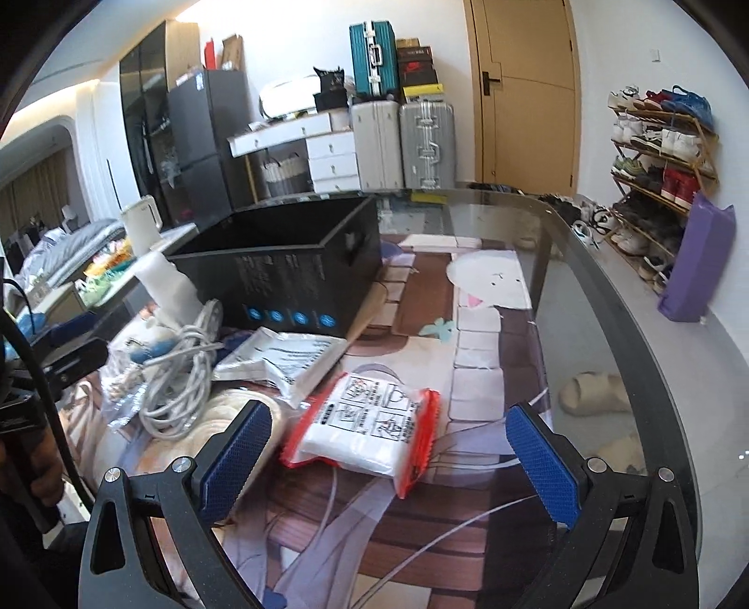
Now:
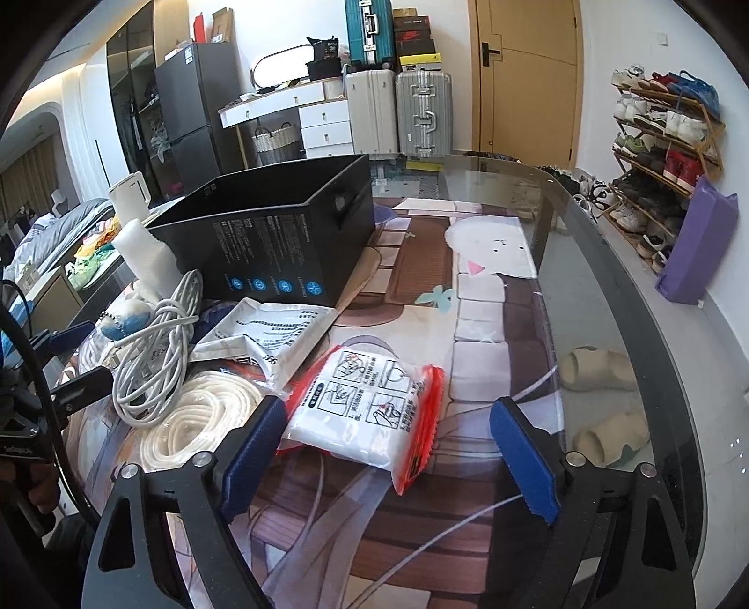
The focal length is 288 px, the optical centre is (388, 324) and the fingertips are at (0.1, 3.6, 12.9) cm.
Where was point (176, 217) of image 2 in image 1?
[195, 248]
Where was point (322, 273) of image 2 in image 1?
[334, 307]
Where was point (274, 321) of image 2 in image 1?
[289, 348]
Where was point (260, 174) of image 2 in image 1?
[276, 213]
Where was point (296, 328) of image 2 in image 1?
[311, 355]
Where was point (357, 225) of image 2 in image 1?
[365, 261]
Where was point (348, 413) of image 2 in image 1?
[355, 428]
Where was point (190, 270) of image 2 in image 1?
[210, 300]
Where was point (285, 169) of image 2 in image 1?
[298, 209]
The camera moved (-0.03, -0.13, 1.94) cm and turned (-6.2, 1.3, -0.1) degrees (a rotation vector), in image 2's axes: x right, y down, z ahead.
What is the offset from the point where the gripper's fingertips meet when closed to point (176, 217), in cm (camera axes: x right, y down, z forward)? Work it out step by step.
Same point in image 1: (195, 248)
Lens distortion: too large to triangulate
Depth ≈ 20.1 cm
Right of the camera ≈ -20.0 cm
Down from the camera ≈ -10.1 cm
From the fingertips = (right, down, depth) - fingertips = (-20.0, -10.1, 20.1) - (0.1, 3.6, 12.9) = (-20.1, -13.7, 7.2) cm
Between the fingers? no
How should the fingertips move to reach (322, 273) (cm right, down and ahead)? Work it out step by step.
Same point in image 1: (334, 307)
Lens distortion: small
Corrected for the turn = (334, 307) rotated by (6.2, -1.3, 0.1) degrees = (327, 275)
Shift in x = 327 - 322 = 5 px, too small to triangulate
Depth ≈ 16.4 cm
Right of the camera ≈ -3.9 cm
Down from the camera ≈ -3.0 cm
From the fingertips = (right, down, depth) - fingertips = (-3.9, -3.0, 16.4) - (0.1, 3.6, 12.9) = (-4.0, -6.6, 3.5) cm
Between the fingers? no
